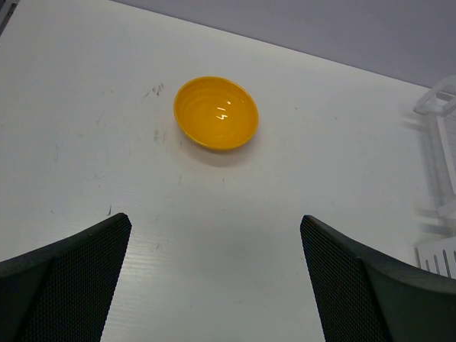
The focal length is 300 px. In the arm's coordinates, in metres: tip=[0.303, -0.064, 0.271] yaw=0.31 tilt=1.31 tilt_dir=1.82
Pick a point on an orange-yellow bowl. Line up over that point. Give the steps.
Orange-yellow bowl: pixel (215, 112)
Spot straight below the gripper: (170, 278)
Offset right in the image: about 0.046 m
Offset up in the image: about 0.252 m
Image right, in the arm's axes = (cos(yaw), sin(yaw)) = (cos(0.31), sin(0.31)) = (0.952, 0.305)
Image up, in the arm's axes = (-sin(yaw), cos(yaw)) = (-0.305, 0.952)
Move = offset right * image right + offset up * image up = 0.046 * (0.952, 0.305) + 0.252 * (-0.305, 0.952) = (-0.033, 0.254) m
Goal = tip + move = (0.303, -0.064) + (-0.033, 0.254) = (0.270, 0.190) m
Distance to move = sqrt((-0.033)^2 + 0.254^2) = 0.256 m
Lined up already (within 0.02 m)? 0.256 >= 0.02, so no
